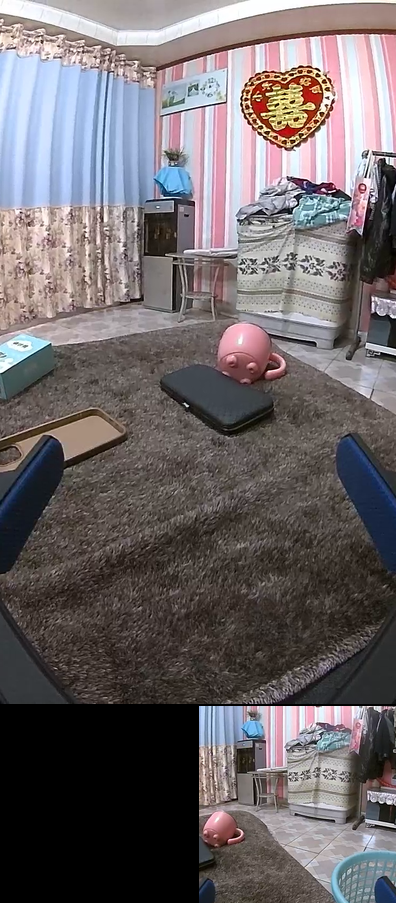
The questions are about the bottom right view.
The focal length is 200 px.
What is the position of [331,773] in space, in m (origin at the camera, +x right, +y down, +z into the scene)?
(0.358, -0.334, 2.066)

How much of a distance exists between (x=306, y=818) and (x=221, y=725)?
77.84 inches

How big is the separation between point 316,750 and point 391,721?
33.98 inches

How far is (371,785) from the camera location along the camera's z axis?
2.14m

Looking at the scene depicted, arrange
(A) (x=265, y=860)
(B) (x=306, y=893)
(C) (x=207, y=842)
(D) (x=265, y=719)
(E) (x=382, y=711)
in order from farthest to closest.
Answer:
(D) (x=265, y=719) > (E) (x=382, y=711) > (C) (x=207, y=842) > (A) (x=265, y=860) > (B) (x=306, y=893)

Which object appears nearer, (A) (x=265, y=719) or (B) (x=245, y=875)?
(B) (x=245, y=875)

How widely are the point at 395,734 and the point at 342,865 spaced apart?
1722mm

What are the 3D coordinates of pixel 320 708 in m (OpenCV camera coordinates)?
(0.312, -1.325, 2.445)

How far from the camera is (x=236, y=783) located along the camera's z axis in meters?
3.15

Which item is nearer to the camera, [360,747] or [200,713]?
[360,747]

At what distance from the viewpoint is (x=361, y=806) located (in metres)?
2.23

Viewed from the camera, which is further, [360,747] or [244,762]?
[244,762]

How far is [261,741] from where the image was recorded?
293.0cm

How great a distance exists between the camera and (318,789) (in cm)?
216.7

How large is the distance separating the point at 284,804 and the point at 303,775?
74.3cm

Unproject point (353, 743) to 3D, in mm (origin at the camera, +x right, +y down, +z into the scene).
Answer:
(564, -624, 1850)

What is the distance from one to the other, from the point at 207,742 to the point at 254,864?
279.7 centimetres

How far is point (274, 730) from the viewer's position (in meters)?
2.89

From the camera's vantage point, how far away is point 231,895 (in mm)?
269

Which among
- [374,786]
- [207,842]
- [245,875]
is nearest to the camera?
[245,875]

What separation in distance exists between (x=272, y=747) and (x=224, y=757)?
77.8 cm

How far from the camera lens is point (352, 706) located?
87.10 inches

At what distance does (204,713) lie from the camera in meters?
2.48
